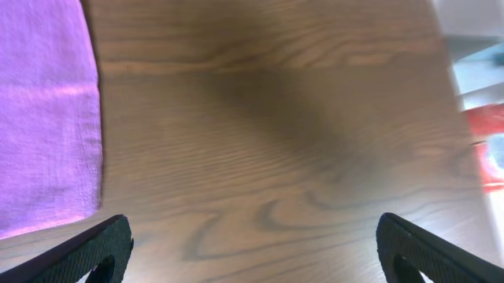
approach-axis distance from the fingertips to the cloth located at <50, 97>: 18.4 centimeters
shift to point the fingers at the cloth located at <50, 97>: 20.9 centimeters to the left, 0.3 centimeters up
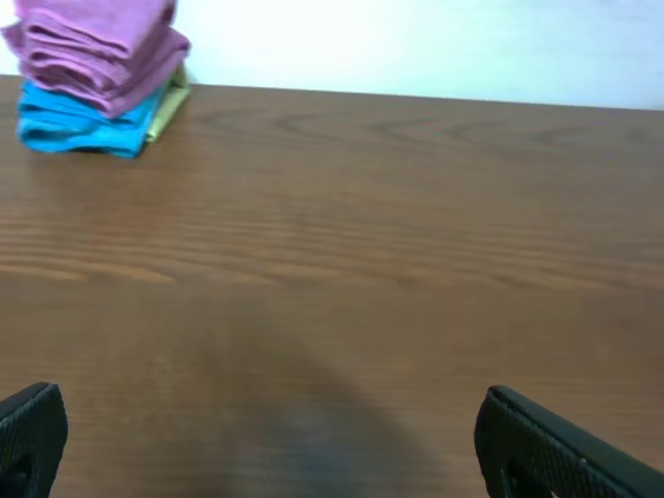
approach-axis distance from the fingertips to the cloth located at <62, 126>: 35.3 centimeters
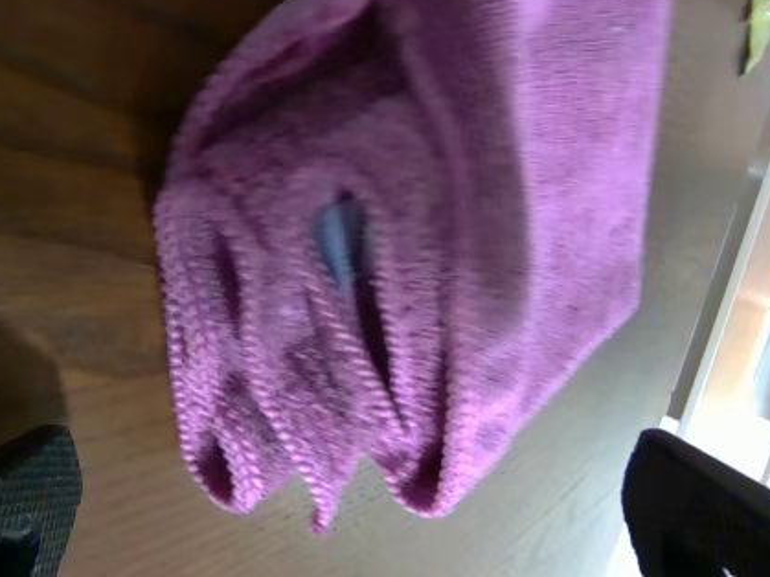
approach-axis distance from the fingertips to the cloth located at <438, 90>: 3.4 centimeters
